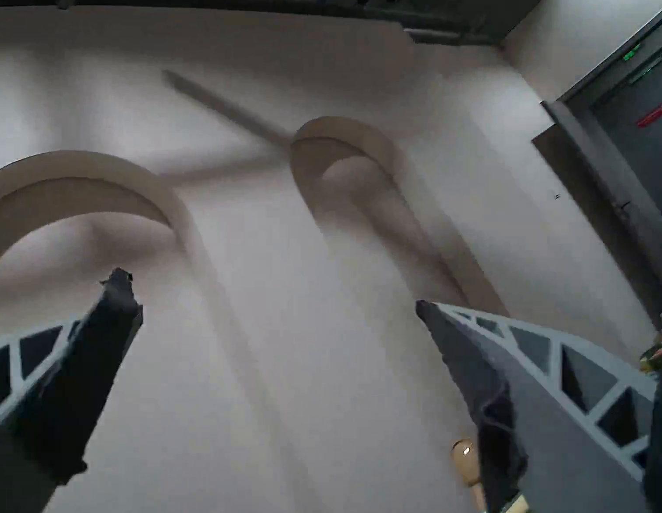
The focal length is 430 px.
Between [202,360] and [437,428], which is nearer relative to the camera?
[202,360]

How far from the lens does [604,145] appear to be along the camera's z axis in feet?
17.361

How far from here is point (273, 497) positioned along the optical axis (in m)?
1.436

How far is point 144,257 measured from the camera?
1542 millimetres

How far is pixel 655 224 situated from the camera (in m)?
4.998

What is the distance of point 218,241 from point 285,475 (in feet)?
2.729

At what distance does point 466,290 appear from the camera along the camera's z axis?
7.503 feet

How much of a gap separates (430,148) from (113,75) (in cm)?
172.9

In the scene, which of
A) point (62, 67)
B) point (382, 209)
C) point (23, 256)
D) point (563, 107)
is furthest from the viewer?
point (563, 107)

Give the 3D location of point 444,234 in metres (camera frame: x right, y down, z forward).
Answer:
(0.604, -0.108, 2.295)

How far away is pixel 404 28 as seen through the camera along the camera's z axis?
329.8 centimetres

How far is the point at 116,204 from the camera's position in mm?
1565

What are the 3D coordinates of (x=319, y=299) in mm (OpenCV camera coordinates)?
(-38, 166, 1637)

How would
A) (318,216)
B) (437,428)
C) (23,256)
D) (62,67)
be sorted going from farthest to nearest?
(318,216)
(437,428)
(62,67)
(23,256)

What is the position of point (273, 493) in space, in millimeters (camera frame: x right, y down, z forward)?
(-183, 796, 1444)

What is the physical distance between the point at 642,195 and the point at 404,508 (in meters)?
5.486

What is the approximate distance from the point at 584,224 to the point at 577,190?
1.178 feet

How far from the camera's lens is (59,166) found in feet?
4.555

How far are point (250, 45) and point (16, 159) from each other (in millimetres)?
1321

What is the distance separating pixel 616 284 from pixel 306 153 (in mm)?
2689

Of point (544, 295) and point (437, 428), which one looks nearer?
point (437, 428)

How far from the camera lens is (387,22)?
2966mm

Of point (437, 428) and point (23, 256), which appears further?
point (437, 428)
